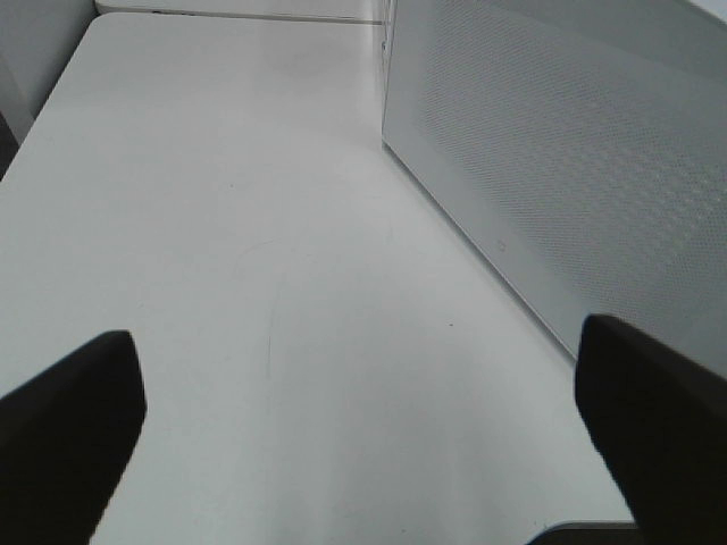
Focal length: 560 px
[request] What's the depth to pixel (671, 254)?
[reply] 293 mm
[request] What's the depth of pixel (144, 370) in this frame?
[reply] 384 mm
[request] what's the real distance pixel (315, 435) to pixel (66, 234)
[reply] 267 mm
